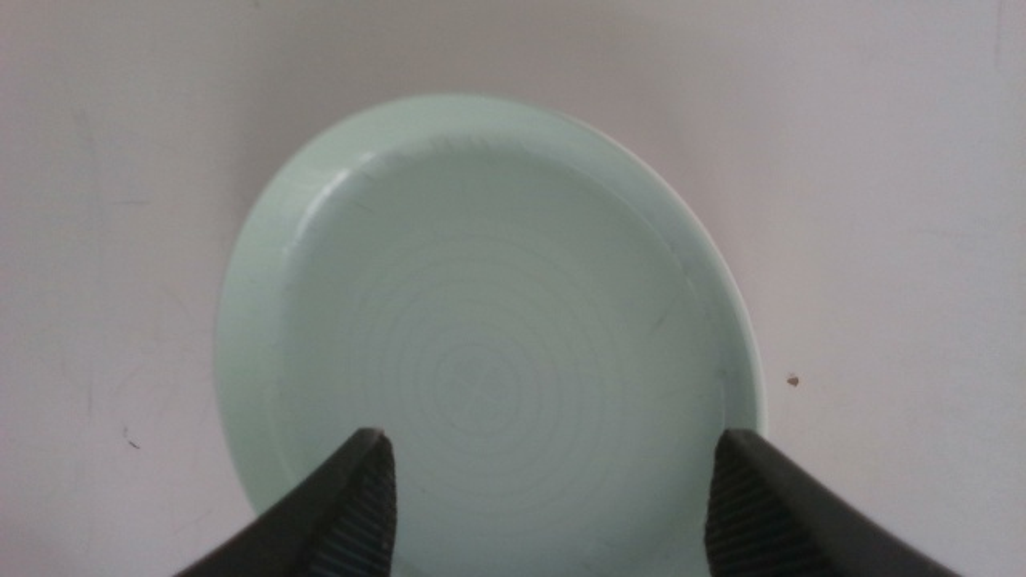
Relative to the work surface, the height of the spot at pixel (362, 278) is 0.015 m.
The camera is 0.229 m above the work surface.
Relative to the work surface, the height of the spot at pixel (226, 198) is 0.000 m.
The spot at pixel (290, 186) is 0.027 m above the work surface.
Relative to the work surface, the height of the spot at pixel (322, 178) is 0.023 m.
